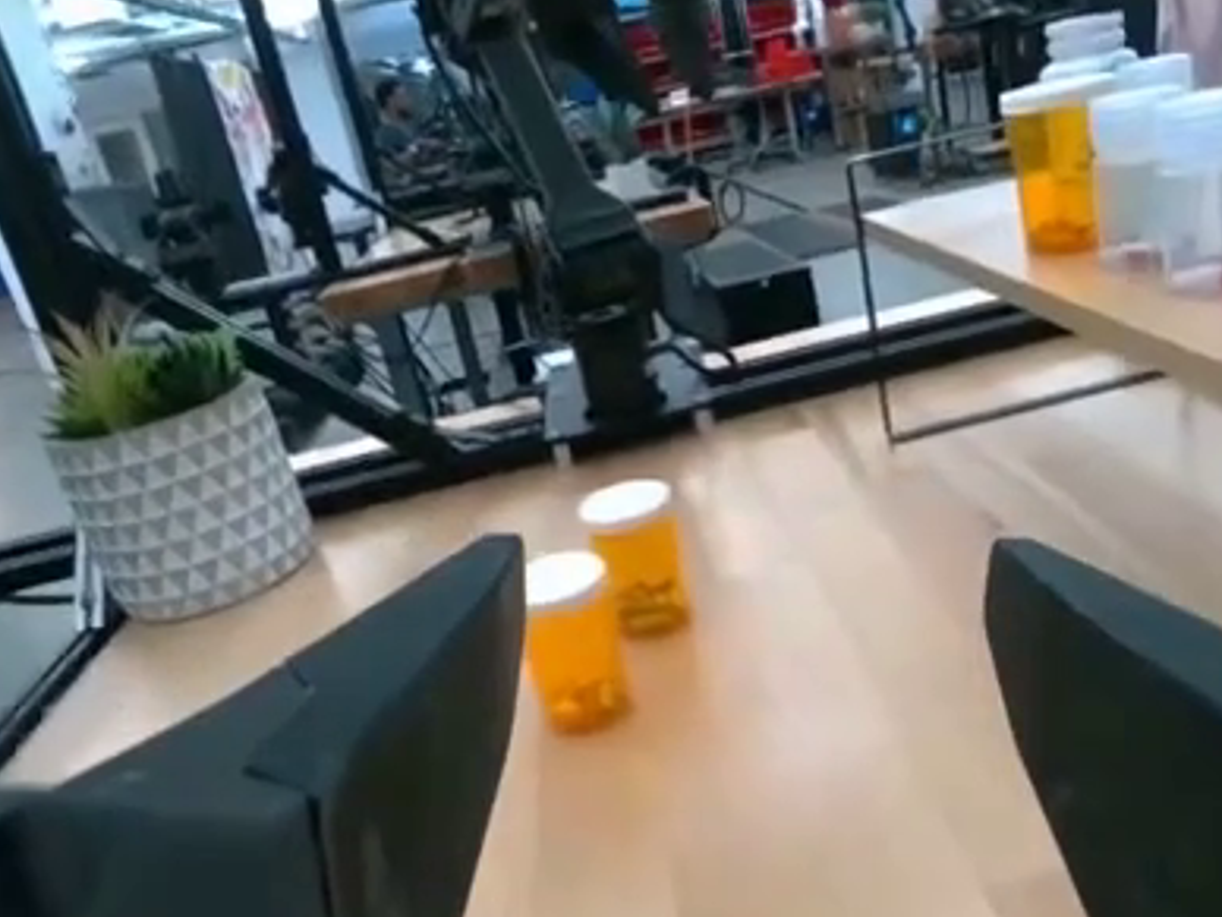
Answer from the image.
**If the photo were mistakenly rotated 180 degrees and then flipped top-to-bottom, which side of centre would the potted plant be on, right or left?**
right

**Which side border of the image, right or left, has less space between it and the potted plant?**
left

